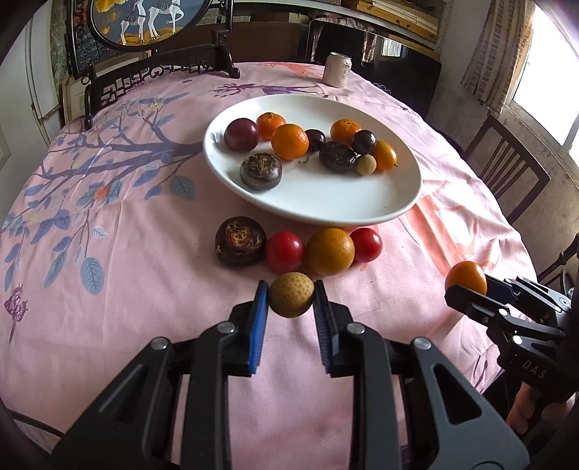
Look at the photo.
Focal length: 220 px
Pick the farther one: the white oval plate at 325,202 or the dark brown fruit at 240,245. The white oval plate.
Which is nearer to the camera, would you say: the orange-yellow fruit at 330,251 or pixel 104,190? The orange-yellow fruit at 330,251.
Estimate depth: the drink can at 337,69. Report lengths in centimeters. 44 centimeters.
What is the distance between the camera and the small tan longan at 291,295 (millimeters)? 108 millimeters.
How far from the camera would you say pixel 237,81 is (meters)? 0.42 meters.
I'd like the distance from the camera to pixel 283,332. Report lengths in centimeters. 14 centimeters.
